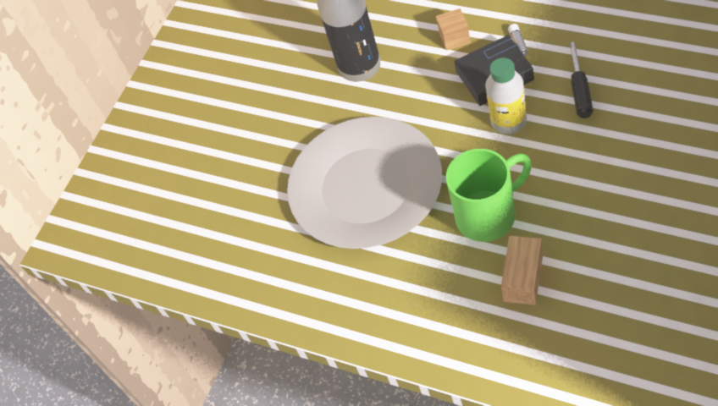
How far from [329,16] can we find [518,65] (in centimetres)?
26.1

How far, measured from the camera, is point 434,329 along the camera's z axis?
50.96 inches

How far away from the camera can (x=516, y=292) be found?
126.8cm

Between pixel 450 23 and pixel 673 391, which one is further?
pixel 450 23

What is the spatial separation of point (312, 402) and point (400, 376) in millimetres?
794

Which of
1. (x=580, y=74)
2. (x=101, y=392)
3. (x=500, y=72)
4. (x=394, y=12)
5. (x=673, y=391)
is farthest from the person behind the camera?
(x=101, y=392)

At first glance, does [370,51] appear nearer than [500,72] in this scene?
No

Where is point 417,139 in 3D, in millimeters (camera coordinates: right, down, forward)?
(78, -83, 1430)

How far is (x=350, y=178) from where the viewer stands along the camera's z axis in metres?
1.430

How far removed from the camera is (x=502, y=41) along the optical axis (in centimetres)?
147.5

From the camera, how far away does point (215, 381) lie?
2095mm

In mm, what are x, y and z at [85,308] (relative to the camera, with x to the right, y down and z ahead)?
(-412, 159, 1634)

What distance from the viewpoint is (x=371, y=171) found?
1430 millimetres

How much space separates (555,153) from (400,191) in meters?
0.205

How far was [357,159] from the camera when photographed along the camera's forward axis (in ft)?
4.738

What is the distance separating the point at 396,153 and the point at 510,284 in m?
0.269

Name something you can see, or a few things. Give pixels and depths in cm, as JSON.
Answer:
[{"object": "bottle", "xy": [505, 97], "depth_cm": 136.0}, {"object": "cube", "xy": [453, 29], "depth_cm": 149.1}]

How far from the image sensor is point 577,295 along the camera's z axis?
1.283 m
